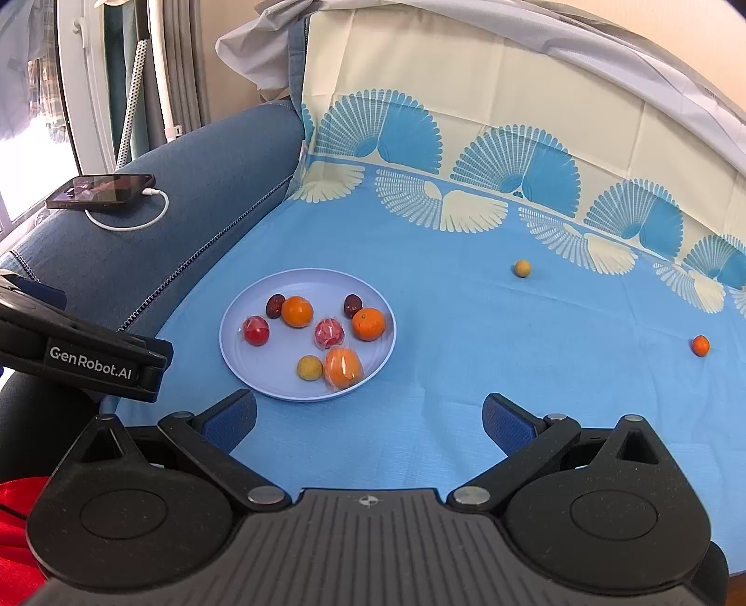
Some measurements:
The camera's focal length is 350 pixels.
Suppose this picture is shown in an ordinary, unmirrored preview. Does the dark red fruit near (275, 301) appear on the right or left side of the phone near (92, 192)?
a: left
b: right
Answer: b
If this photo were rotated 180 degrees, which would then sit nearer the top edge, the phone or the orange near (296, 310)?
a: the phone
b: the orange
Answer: b
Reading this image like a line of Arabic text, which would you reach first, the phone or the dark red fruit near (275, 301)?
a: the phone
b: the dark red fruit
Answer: b
